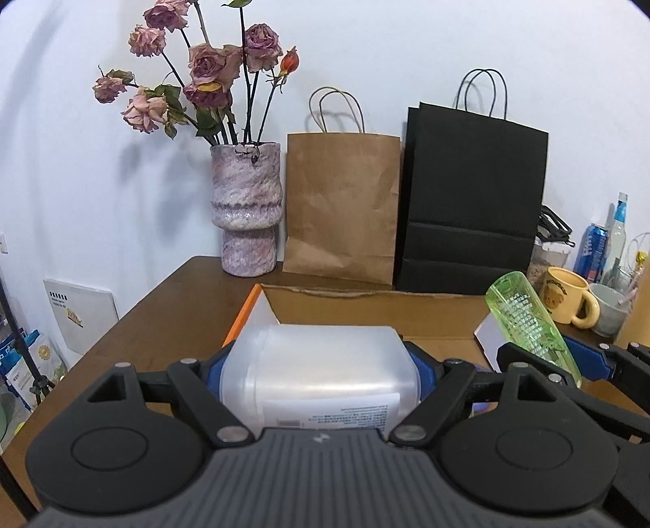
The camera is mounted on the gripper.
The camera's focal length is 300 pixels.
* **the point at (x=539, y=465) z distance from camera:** 3.9 cm.
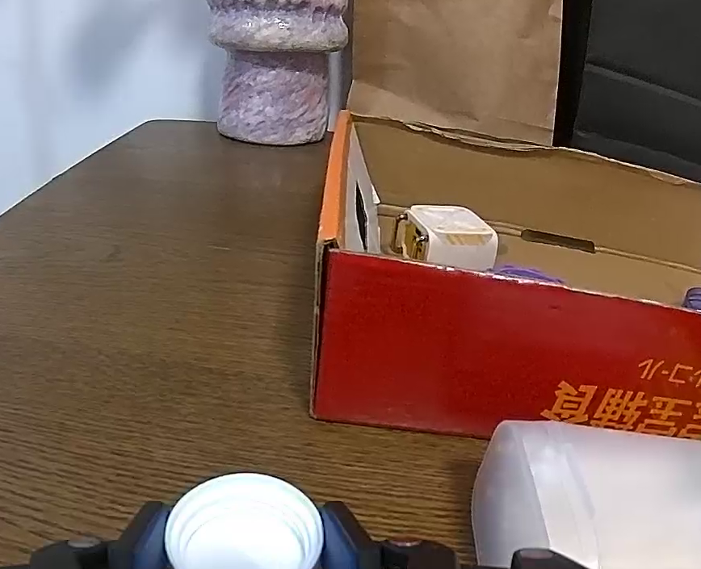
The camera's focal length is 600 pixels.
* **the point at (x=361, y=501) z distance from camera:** 19.1 cm.
